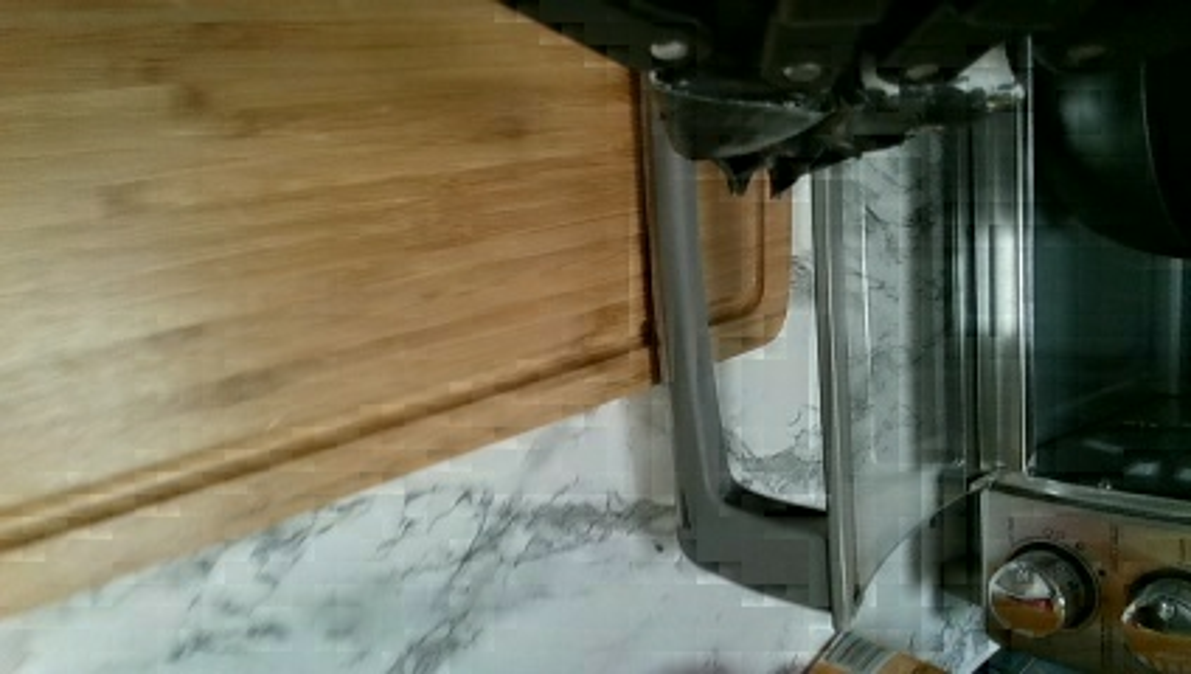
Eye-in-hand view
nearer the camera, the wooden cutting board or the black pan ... wooden cutting board
